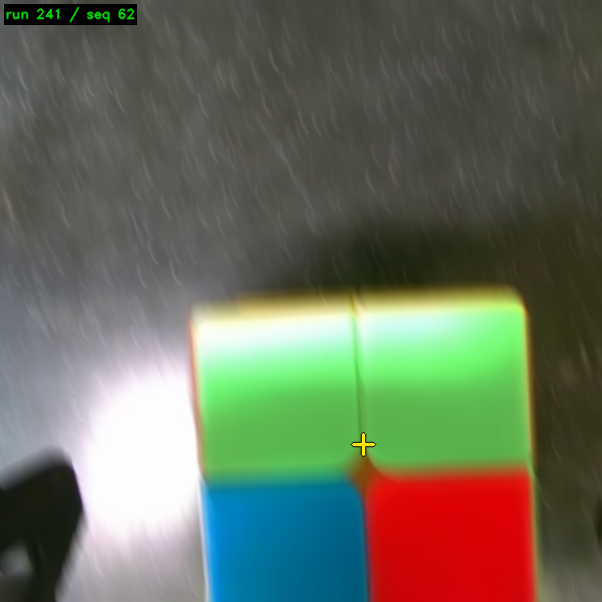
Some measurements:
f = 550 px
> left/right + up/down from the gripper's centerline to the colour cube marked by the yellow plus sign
Move the gripper 0.00 m right and 0.02 m up.
